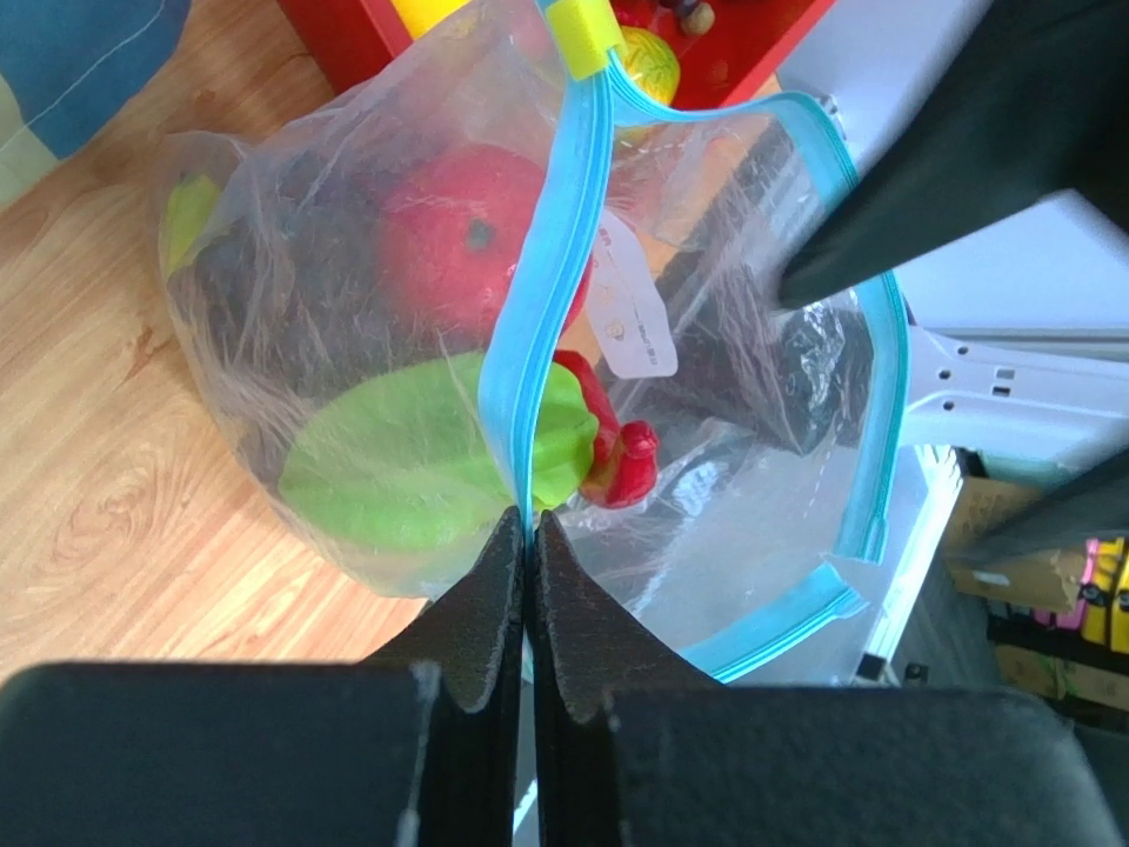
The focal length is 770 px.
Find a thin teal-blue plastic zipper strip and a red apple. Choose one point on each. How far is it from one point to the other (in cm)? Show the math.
Thin teal-blue plastic zipper strip: pixel (573, 198), depth ≈ 13.5 cm
Red apple: pixel (458, 209), depth ≈ 18.4 cm
Offset across the image ≈ 2.8 cm
Depth offset = 18.4 − 13.5 = 4.9 cm
Total distance = √(offset across the image² + depth offset²) = √(2.8² + 4.9²) = 5.6 cm
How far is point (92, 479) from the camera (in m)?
0.311
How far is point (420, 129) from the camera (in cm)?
19.3
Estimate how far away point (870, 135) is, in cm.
70.7
